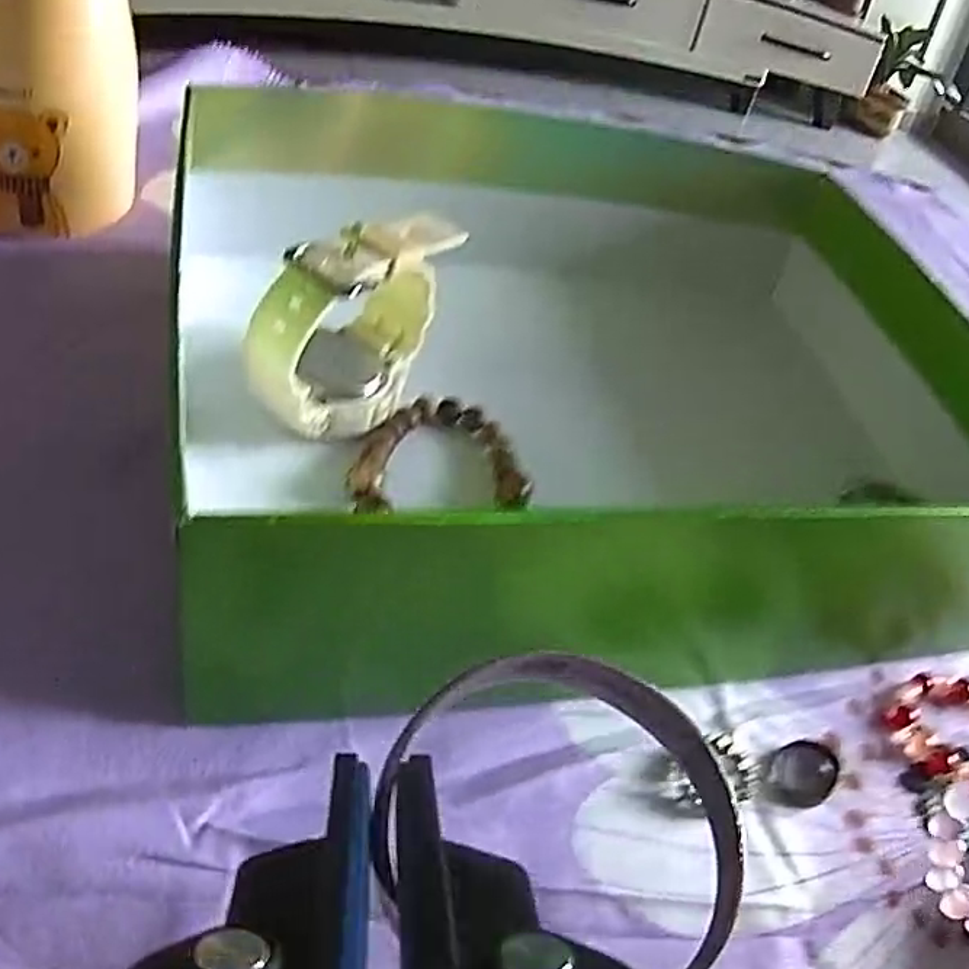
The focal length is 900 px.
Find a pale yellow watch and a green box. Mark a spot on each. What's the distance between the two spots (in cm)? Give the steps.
Pale yellow watch: at (331, 381), depth ≈ 26.7 cm
Green box: at (711, 362), depth ≈ 34.0 cm
Gap in the image plane ≈ 15.2 cm
Depth gap = 34.0 − 26.7 = 7.3 cm
Straight-line distance = √(gap in the image plane² + depth gap²) = √(15.2² + 7.3²) = 16.9 cm
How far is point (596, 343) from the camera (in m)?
0.335
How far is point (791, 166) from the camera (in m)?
0.332
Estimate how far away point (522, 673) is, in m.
0.144
